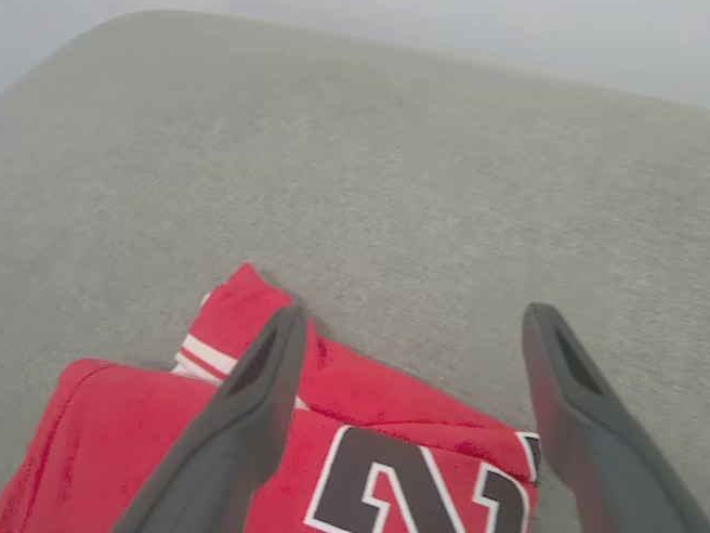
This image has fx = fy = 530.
Point (354,426) and point (184,293): how much farther off is the second one in centimetres?
Answer:
9.8
How far away from the viewer does point (609,254) sit in centimetres?
Answer:
27.7
Between point (354,426) and point (225,509), how far is it in centimetres?
Answer:
16.7
